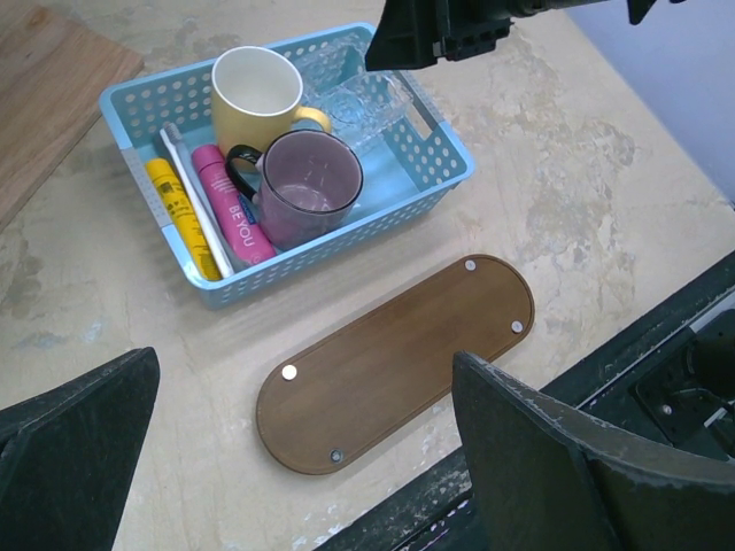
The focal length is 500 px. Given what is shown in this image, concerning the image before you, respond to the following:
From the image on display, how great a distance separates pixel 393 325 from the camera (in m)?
0.468

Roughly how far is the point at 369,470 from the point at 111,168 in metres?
0.378

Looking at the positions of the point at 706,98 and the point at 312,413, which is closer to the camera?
the point at 312,413

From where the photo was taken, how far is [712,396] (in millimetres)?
547

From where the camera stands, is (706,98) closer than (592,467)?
No

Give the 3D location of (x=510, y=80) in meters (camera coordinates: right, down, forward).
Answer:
(0.192, -0.263, 0.686)

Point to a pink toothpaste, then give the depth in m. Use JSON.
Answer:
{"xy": [230, 214], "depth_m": 0.462}

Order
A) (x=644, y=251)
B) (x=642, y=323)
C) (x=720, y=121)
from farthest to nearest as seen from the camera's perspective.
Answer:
(x=720, y=121)
(x=644, y=251)
(x=642, y=323)

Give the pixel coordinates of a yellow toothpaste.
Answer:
[178,219]

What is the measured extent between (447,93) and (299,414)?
17.65 inches

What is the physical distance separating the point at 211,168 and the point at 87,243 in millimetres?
135

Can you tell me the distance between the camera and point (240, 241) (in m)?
0.460

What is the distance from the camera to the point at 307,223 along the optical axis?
1.410ft

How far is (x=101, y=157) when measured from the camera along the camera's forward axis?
1.548 feet

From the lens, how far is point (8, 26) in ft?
1.586

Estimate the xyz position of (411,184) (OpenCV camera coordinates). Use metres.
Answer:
(0.049, -0.103, 0.567)

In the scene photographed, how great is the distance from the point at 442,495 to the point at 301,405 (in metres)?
0.154

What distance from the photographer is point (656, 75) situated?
2.515ft

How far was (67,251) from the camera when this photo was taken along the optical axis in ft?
1.405
